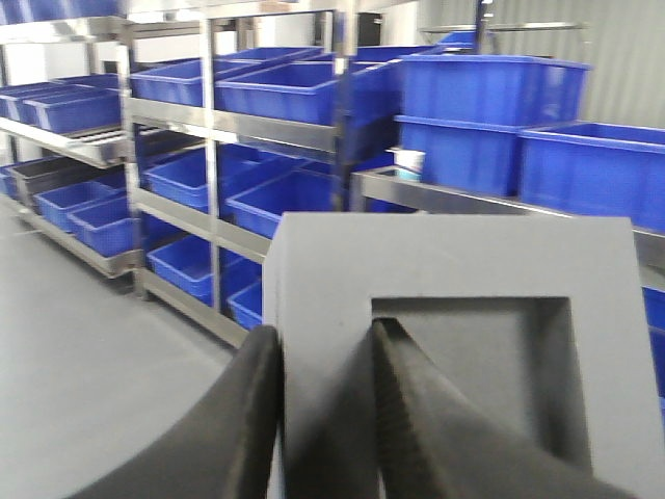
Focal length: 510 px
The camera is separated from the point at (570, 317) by 13 centimeters.
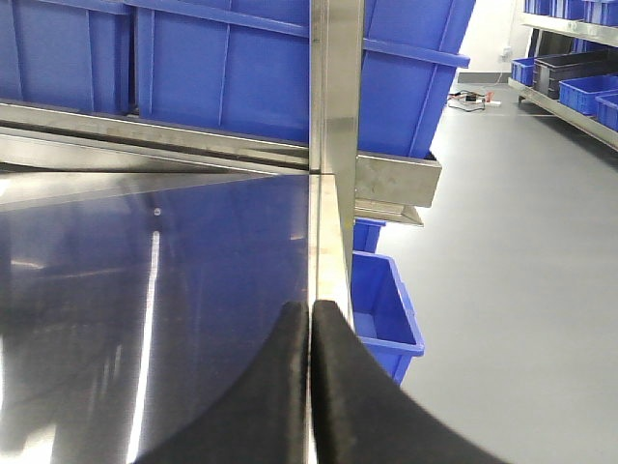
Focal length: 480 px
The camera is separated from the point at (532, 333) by 150 centimeters.
